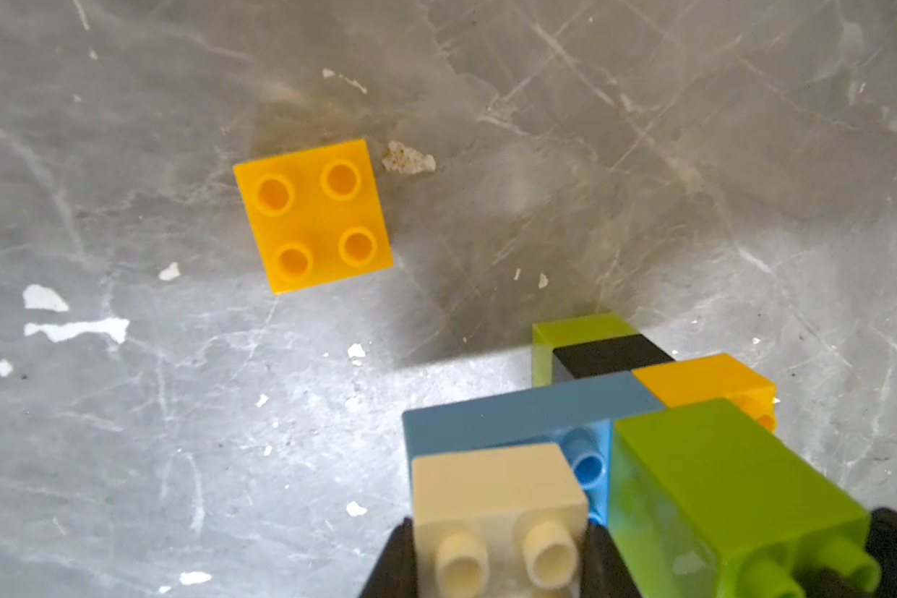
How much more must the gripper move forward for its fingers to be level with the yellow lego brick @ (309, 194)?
5.4 centimeters
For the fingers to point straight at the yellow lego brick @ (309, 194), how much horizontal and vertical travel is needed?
left: 4.4 centimeters, then up: 5.2 centimeters
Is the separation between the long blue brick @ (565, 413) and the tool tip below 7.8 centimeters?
yes
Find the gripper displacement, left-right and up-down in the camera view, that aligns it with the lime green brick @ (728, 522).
right: 4.2 centimeters, then up: 1.5 centimeters
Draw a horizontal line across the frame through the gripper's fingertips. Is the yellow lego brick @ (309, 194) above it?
yes
